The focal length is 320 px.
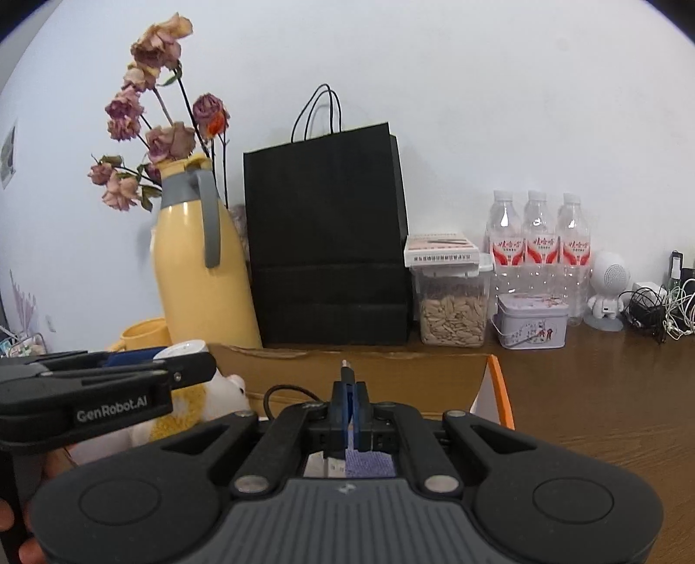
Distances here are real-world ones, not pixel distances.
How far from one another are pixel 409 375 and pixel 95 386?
0.866ft

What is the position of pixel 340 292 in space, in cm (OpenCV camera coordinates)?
(-1.2, -3.1, 49.3)

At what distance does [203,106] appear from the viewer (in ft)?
1.223

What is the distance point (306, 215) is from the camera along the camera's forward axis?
1.564 feet

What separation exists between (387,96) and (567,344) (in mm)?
507

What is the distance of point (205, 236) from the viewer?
1.172ft

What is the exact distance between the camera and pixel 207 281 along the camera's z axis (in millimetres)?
395

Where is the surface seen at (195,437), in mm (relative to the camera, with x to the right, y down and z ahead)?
(-39, 32, 72)

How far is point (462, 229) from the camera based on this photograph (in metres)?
0.521

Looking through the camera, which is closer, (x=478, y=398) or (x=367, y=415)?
(x=367, y=415)

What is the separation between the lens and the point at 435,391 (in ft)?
0.990

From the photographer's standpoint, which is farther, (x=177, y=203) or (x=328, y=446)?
(x=177, y=203)

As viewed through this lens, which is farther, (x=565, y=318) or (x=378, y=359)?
(x=565, y=318)

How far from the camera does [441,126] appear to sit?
18.39 inches

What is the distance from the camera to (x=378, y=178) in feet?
1.371

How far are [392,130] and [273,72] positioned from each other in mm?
276

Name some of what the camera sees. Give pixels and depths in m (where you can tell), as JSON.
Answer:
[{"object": "black cable plug", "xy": [346, 373]}, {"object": "desk", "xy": [600, 391], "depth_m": 0.287}]

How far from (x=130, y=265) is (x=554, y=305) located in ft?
3.238
